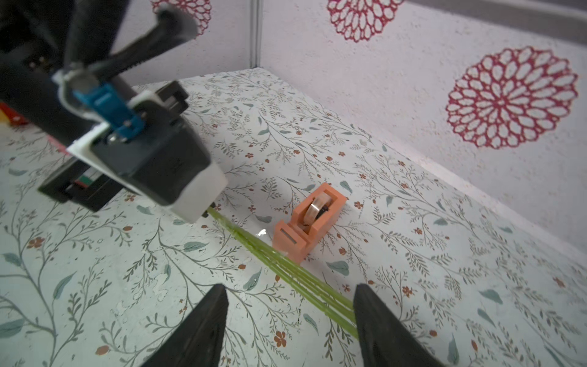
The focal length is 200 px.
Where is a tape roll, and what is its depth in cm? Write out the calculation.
Pixel: (323, 200)
Edge pixels: (303, 222), (328, 195)
Size in the image = √((328 - 303)² + (222 - 195)²) = 37 px
Physical size ≈ 4.9 cm
Distance from the camera = focal length × physical size / size in the image = 200 × 4.9 / 37 = 26.5 cm
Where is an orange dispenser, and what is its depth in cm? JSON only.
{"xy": [298, 236], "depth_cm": 25.5}
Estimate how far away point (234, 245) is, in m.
0.295
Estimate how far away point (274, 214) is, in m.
0.342
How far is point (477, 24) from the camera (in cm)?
37.6
